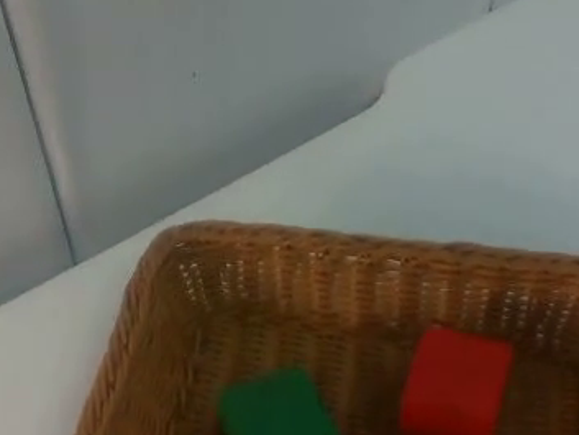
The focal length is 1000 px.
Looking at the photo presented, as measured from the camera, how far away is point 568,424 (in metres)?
0.556

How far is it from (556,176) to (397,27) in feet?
0.558

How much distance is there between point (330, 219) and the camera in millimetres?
685

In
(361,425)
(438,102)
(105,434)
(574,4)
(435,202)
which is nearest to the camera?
(105,434)

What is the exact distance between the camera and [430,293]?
0.584m

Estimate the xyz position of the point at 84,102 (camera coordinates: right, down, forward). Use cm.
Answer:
(-12.5, -7.0, 62.0)

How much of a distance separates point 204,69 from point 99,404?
254mm

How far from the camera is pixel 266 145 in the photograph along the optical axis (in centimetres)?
75.8

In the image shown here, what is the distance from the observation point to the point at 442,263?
57.4 centimetres

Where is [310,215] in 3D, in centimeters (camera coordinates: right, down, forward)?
(1.5, -0.1, 68.8)

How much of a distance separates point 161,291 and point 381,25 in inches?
11.77

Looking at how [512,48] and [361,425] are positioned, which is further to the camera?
[512,48]

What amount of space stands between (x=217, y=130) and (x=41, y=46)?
16.5 cm

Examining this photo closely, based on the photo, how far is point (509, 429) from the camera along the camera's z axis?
555 mm

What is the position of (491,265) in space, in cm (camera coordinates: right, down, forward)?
(11.5, 2.7, 57.0)

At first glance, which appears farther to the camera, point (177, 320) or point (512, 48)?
point (512, 48)

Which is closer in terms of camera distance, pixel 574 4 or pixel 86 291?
pixel 86 291

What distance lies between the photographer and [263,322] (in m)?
0.609

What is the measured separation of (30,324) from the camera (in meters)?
0.627

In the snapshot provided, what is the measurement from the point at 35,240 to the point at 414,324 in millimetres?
255

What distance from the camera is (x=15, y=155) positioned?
2.004ft

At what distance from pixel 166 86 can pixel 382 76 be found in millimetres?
212

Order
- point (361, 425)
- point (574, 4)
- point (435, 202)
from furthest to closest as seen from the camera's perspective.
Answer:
point (574, 4) → point (435, 202) → point (361, 425)
